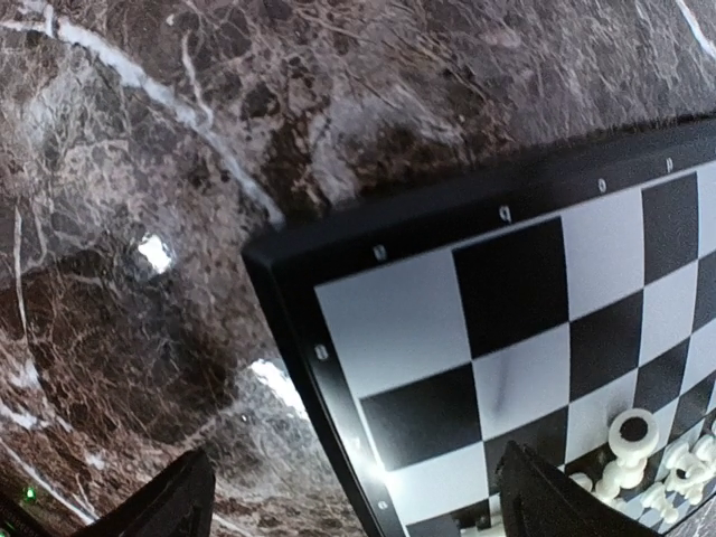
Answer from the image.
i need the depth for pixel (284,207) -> 98mm
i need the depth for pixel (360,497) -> 109mm
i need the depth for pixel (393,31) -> 87mm
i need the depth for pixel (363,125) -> 94mm
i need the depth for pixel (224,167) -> 93mm
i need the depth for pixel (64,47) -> 77mm
